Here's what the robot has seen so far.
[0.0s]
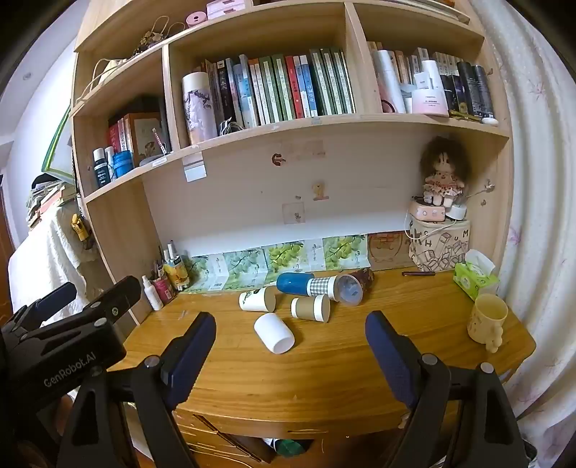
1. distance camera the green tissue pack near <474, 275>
0.449 m
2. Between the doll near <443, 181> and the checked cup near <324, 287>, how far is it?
0.487 m
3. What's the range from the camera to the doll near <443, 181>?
0.532 m
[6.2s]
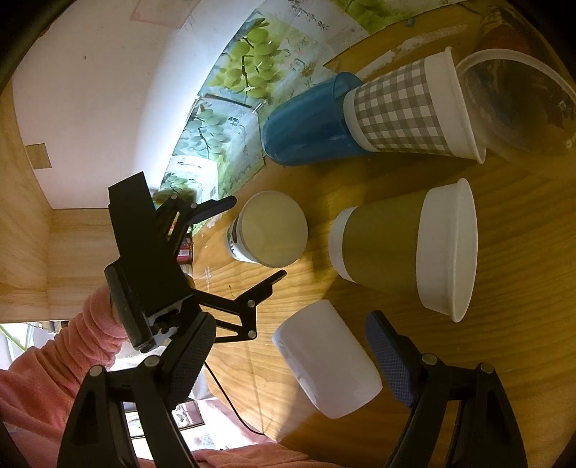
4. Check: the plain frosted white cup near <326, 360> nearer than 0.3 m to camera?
Yes
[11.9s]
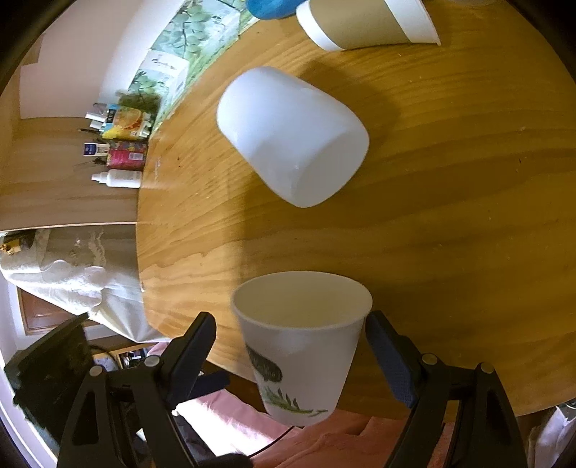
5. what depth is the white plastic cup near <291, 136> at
0.093 m
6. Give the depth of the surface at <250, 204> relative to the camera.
0.187 m
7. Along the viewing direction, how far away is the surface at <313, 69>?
0.136 m
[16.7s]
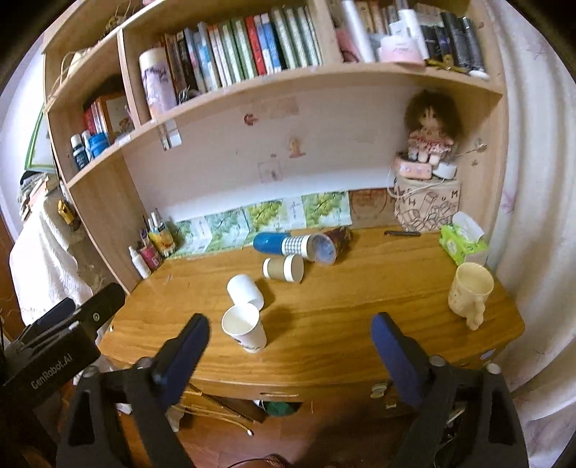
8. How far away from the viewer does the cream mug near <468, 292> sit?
0.309 m
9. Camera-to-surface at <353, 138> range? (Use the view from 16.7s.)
0.585 m
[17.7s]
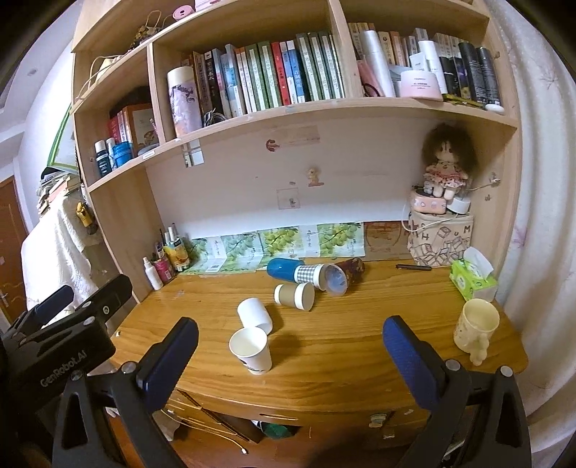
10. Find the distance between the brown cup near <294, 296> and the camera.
0.517 m
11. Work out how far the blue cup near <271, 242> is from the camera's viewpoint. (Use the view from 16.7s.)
0.627 m
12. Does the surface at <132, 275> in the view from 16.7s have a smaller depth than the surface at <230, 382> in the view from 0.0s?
No
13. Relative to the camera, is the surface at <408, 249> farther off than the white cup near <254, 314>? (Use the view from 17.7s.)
Yes
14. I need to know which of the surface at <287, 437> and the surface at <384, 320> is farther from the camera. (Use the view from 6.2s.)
The surface at <287, 437>
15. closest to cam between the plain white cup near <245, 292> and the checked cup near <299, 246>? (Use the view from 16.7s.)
The plain white cup
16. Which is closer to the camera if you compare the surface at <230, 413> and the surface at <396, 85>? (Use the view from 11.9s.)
The surface at <396, 85>
